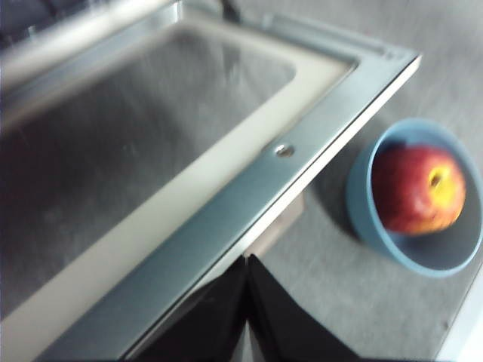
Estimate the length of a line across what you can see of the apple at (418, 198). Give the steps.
True span ≈ 7.3 cm
Edges: (418, 145), (418, 234)
Span in pixels = 234 - 145 = 89 px
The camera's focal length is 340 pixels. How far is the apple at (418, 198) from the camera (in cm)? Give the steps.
Distance = focal length · true span / span in pixels = 340 · 7.3 / 89 = 27.9 cm
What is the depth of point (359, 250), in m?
0.302
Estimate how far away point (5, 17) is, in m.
0.212
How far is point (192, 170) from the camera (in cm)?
15.4
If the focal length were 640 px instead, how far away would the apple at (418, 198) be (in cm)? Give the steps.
Distance = focal length · true span / span in pixels = 640 · 7.3 / 89 = 52.5 cm
